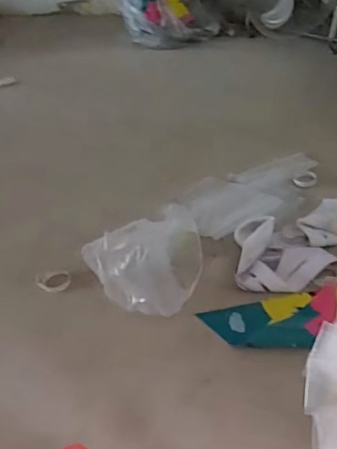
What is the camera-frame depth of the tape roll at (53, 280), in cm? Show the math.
Edges: (36, 283), (71, 279)
Actual size across the view ≈ 11.1 cm
Apparent size = √((71 - 36)² + (283 - 279)²) = 35 px
Focal length ≈ 510 px
Depth = focal length × actual size / apparent size = 510 × 11.1 / 35 = 161.7 cm
